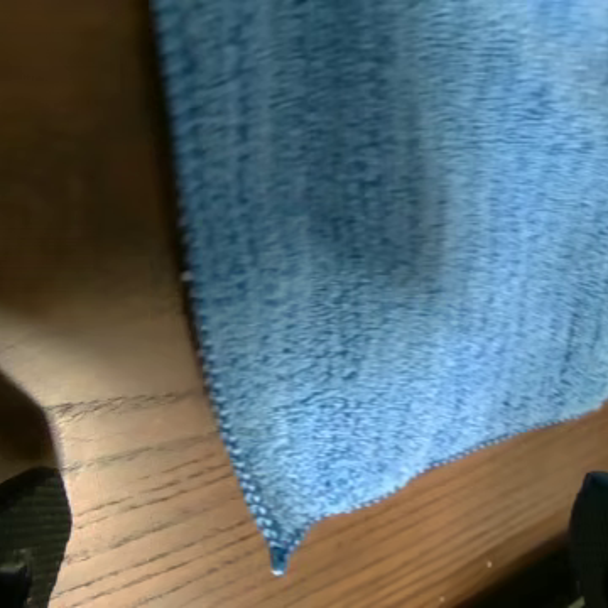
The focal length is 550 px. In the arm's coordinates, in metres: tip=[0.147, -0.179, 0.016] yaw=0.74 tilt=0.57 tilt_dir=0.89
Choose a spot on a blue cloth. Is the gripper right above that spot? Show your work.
Blue cloth: pixel (510, 184)
Where the gripper would land: (238, 420)
Gap right in the picture ≈ 0.075 m
Gap up in the picture ≈ 0.045 m
Picture right, in the arm's axes = (cos(yaw), sin(yaw)) = (cos(0.74), sin(0.74)) = (0.738, 0.674)
Picture up, in the arm's axes = (-sin(yaw), cos(yaw)) = (-0.674, 0.738)
Move = gap right × picture right + gap up × picture up = 0.075 × (0.738, 0.674) + 0.045 × (-0.674, 0.738) = (0.025, 0.084) m
Goal = tip + move = (0.147, -0.179) + (0.025, 0.084) = (0.172, -0.095) m
Distance to move = √(0.025² + 0.084²) = 0.088 m
Lined up (within 0.02 m)? 0.088 ≥ 0.02, so no
